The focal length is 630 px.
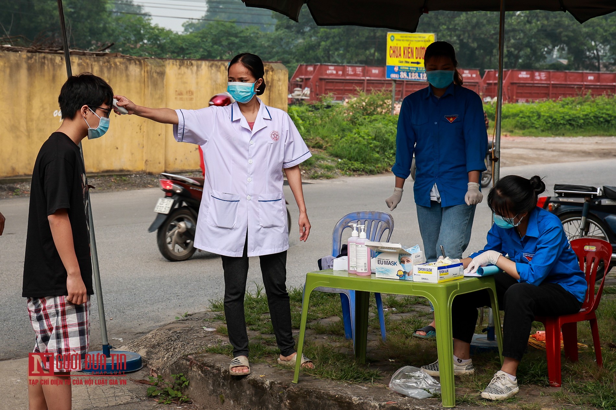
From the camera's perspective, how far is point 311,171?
15422 mm

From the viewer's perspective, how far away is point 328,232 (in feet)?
29.8

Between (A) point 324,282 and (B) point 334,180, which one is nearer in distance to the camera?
(A) point 324,282

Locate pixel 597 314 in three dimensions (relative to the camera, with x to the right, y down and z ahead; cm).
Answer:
(223, 85, 489)

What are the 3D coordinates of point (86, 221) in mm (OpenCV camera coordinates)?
(-1020, 78, 2920)

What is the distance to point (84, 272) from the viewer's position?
287 cm

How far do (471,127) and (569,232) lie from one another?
379cm

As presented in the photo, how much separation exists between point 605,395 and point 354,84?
31476 millimetres

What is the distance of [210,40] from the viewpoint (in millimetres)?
55875

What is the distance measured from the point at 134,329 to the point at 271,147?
2285 millimetres

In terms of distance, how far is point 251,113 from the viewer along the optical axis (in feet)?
12.2

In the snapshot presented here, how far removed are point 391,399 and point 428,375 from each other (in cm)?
32

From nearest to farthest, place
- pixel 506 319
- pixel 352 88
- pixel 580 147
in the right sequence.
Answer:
pixel 506 319
pixel 580 147
pixel 352 88

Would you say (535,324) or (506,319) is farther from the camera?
(535,324)

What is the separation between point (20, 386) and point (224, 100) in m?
4.28

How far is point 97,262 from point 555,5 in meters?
3.77

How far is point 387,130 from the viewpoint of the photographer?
18.1 meters

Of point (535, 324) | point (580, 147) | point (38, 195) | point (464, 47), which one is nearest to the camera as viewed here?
point (38, 195)

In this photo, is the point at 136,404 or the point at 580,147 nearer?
the point at 136,404

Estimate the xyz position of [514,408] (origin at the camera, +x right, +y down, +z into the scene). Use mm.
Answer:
(994, 985, 3059)

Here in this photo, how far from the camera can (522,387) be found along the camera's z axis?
3.37 metres

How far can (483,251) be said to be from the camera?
3.53 meters

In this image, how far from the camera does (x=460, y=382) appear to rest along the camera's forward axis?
11.3 ft
